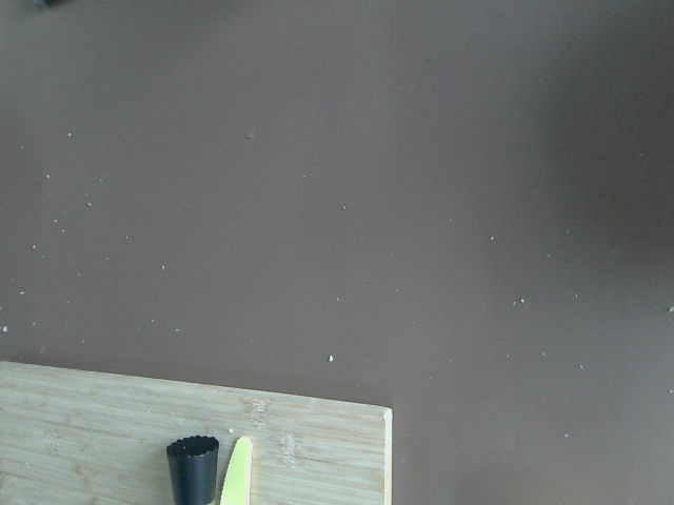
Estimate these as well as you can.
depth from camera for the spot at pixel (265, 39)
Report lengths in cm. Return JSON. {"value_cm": 33.3}
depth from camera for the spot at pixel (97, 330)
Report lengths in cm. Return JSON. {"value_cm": 37.8}
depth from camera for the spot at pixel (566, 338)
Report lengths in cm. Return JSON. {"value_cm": 27.3}
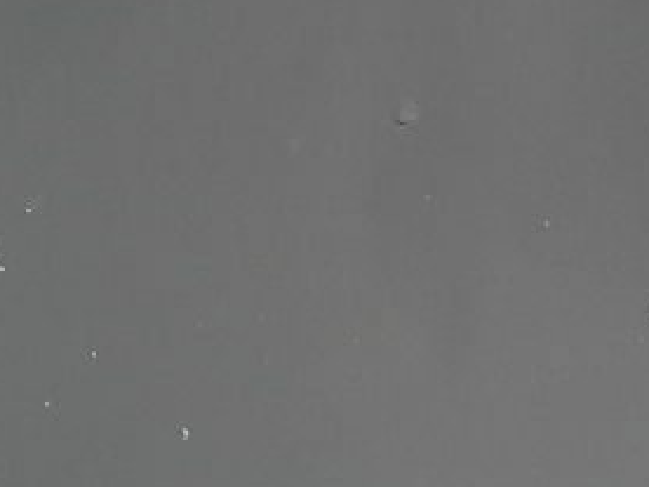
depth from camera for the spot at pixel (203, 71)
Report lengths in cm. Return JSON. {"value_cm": 33.0}
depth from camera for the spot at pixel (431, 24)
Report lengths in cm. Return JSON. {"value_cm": 29.6}
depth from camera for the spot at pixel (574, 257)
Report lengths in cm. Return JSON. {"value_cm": 27.8}
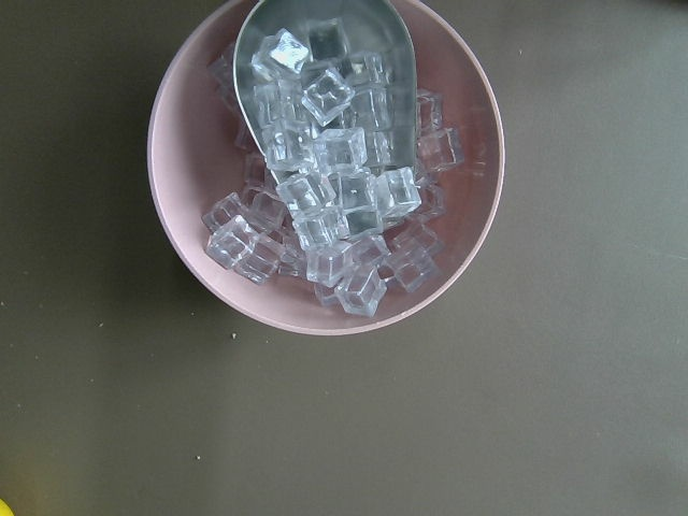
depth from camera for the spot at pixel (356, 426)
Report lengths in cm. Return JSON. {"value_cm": 39.0}
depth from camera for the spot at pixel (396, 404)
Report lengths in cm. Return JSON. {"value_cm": 39.1}
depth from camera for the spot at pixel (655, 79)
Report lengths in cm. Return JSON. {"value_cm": 38.3}
